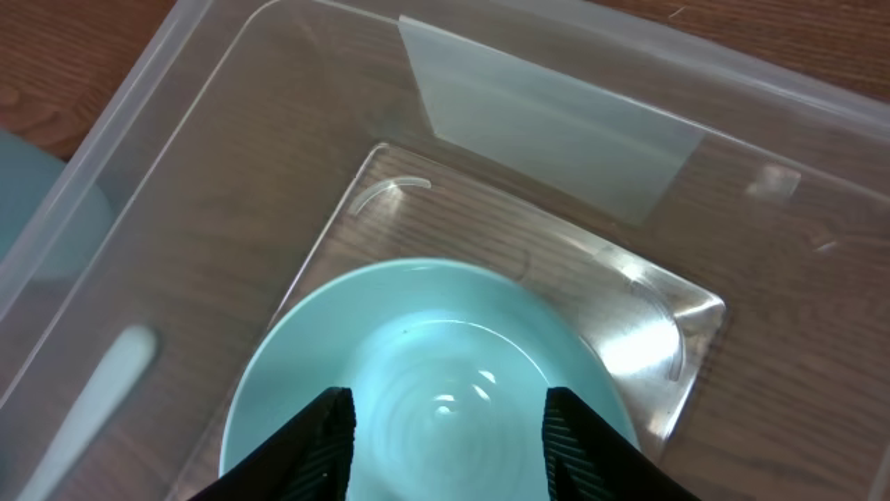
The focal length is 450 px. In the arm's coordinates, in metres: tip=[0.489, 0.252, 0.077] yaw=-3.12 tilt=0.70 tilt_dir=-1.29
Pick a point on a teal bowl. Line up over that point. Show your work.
Teal bowl: at (422, 331)
Where the gripper would land: (479, 393)
Offset right in the image ≈ -0.020 m
Offset up in the image ≈ 0.020 m
Image right, in the arm's axes = (cos(yaw), sin(yaw)) = (cos(-3.12), sin(-3.12)) = (-1.000, -0.022)
Image up, in the arm's axes = (-sin(yaw), cos(yaw)) = (0.022, -1.000)
Move = offset right × image right + offset up × image up = -0.020 × (-1.000, -0.022) + 0.020 × (0.022, -1.000) = (0.020, -0.020) m
Target = tip + move = (0.489, 0.252) + (0.020, -0.020) = (0.509, 0.232) m
Distance to move = √(0.020² + (-0.020)²) = 0.028 m
Lined up already (within 0.02 m)? 0.028 ≥ 0.02, so no
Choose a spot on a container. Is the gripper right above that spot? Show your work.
Container: at (212, 185)
Where the gripper would land: (479, 393)
Offset right in the image ≈ -0.093 m
Offset up in the image ≈ 0.072 m
Image right, in the arm's axes = (cos(yaw), sin(yaw)) = (cos(-3.12), sin(-3.12)) = (-1.000, -0.022)
Image up, in the arm's axes = (-sin(yaw), cos(yaw)) = (0.022, -1.000)
Move = offset right × image right + offset up × image up = -0.093 × (-1.000, -0.022) + 0.072 × (0.022, -1.000) = (0.095, -0.070) m
Target = tip + move = (0.489, 0.252) + (0.095, -0.070) = (0.584, 0.182) m
Distance to move = √(0.095² + (-0.070)²) = 0.118 m
Lined up (within 0.02 m)? 0.118 ≥ 0.02, so no
